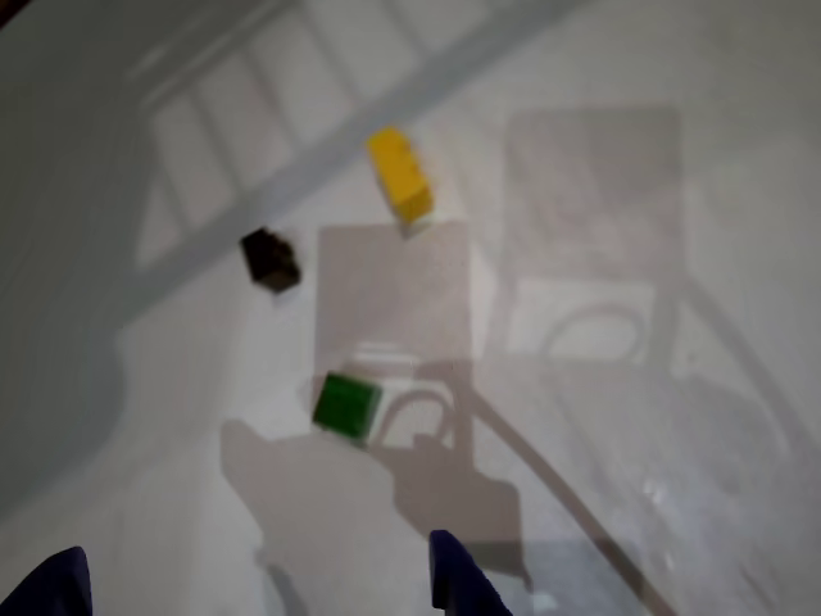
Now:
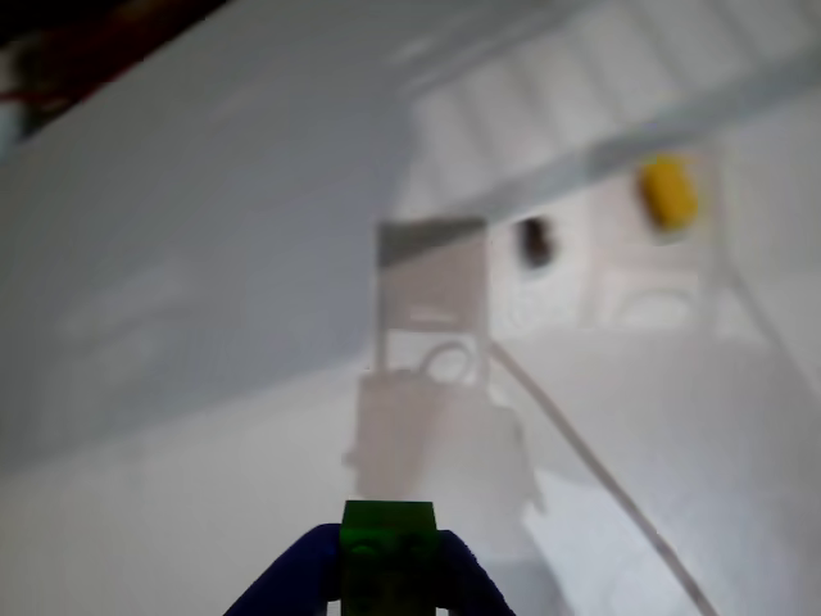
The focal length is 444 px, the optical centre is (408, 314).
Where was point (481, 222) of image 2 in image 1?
[226, 244]
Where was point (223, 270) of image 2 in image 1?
out of view
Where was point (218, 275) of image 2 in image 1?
out of view
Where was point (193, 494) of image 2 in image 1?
out of view
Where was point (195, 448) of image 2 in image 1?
out of view
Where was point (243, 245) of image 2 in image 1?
out of view
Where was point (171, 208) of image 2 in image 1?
out of view
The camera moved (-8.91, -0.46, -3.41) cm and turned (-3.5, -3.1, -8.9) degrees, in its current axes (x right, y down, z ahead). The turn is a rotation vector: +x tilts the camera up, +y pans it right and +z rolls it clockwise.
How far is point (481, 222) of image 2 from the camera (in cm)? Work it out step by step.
In image 1: (226, 244)
Lens distortion: small
Without the rotation = (226, 244) rotated by (3.5, 3.1, 8.9) degrees = (266, 192)
Parallax in x = 266 - 481 = -215 px
Pixels from centre = 266 - 408 = -142 px
Depth = (focal length × move right - pixels from centre × move ahead) / parallax = (444 × (-8.91) - (-142) × (-3.41)) / (-215) = (-3956.04 - 484.22) / (-215) = -4440.26 / (-215) = 20.7 cm
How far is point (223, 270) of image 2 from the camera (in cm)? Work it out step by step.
In image 1: out of view, so can't triangulate
Depth ≈ 25.2 cm
